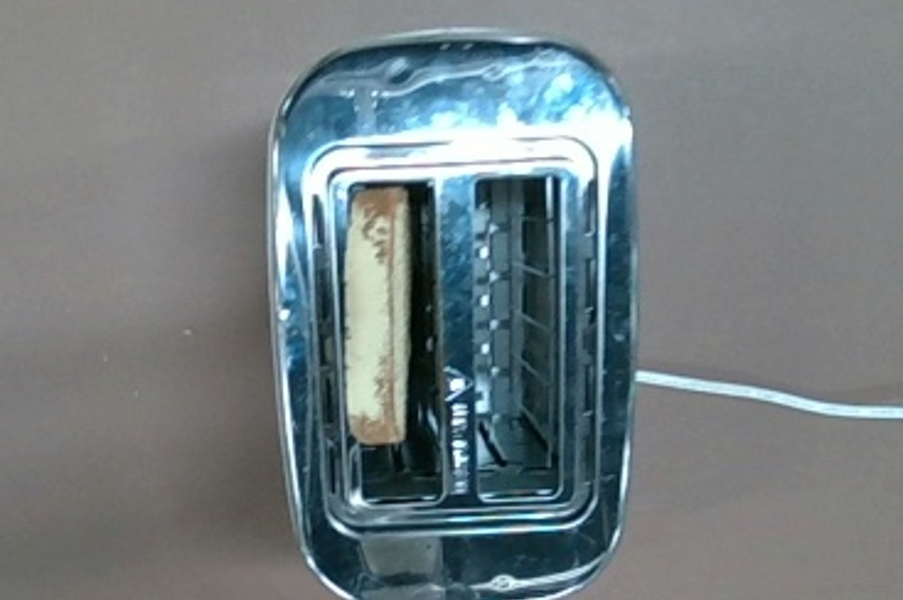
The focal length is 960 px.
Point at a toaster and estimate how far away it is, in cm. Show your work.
Pixel: (449, 168)
Opposite edges: (274, 327), (633, 327)
Size in pixels = 633 - 274 = 359 px
True size ≈ 15.3 cm
Distance from the camera = focal length × true size / size in pixels = 960 × 15.3 / 359 = 40.9 cm
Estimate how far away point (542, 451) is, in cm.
46.2
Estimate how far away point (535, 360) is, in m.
0.47
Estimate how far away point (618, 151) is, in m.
0.39
